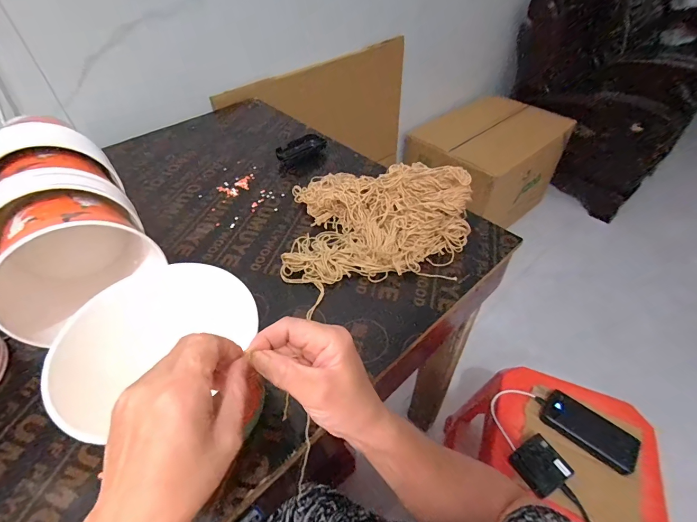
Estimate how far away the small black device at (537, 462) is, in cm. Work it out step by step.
Edge pixels: (520, 445), (559, 488)
Actual span ≈ 10.2 cm
Span in the image = √((559 - 520)² + (488 - 445)²) = 58 px
Focal length ≈ 350 px
Depth = focal length × actual span / span in the image = 350 × 10.2 / 58 = 61.6 cm
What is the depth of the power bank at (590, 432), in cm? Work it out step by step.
Edge pixels: (543, 400), (637, 462)
Actual span ≈ 21.3 cm
Span in the image = √((637 - 543)² + (462 - 400)²) = 113 px
Depth = focal length × actual span / span in the image = 350 × 21.3 / 113 = 66.0 cm
